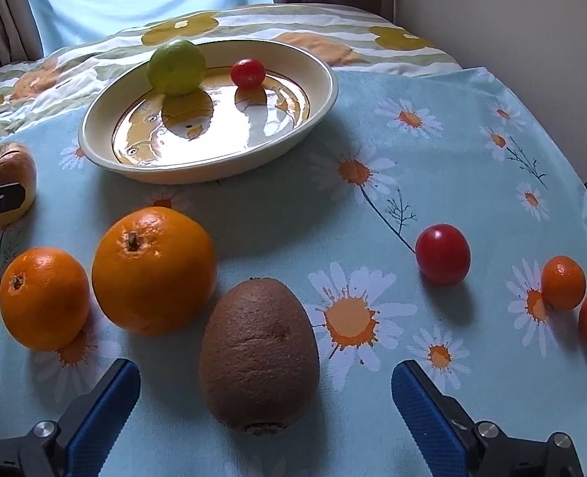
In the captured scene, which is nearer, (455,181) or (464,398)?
(464,398)

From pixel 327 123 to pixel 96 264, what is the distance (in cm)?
19.3

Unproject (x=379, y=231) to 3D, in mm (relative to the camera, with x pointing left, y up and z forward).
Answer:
(-51, 5, 179)

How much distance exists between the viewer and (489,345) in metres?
0.141

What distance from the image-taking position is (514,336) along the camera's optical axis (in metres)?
0.144

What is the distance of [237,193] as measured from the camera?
0.627ft

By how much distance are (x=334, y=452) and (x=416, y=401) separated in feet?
0.185

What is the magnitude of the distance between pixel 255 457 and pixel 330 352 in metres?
0.061

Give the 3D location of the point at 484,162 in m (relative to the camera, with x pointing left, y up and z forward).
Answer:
(-0.164, 0.070, 0.224)

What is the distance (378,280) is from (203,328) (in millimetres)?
95

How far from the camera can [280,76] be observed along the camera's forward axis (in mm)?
258

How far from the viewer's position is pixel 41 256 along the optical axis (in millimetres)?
119

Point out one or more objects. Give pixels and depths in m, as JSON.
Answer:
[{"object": "kiwi", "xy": [259, 356], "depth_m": 0.103}]

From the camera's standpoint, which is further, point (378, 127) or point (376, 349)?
point (378, 127)

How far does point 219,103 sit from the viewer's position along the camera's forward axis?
0.782 ft

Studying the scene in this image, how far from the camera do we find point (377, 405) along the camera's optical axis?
0.411ft

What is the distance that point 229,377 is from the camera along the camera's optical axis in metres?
0.101

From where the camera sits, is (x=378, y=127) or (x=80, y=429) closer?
(x=80, y=429)
